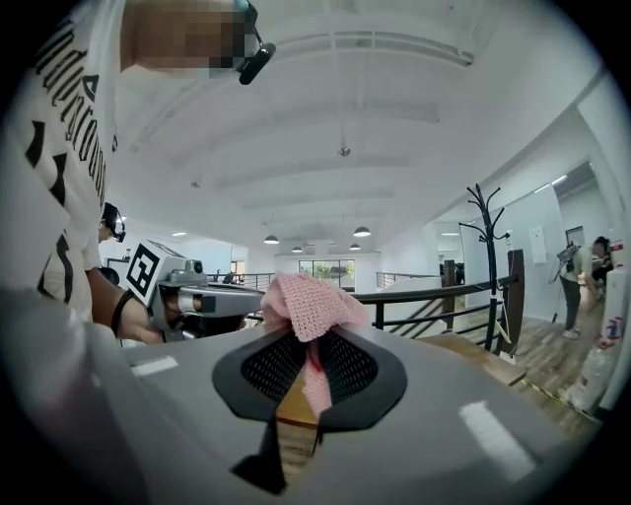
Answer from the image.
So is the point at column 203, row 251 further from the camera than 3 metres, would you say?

yes

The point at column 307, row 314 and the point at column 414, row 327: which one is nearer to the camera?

The point at column 307, row 314 is closer.

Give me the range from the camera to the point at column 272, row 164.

3.18 metres from the camera.

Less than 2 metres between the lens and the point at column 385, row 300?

yes

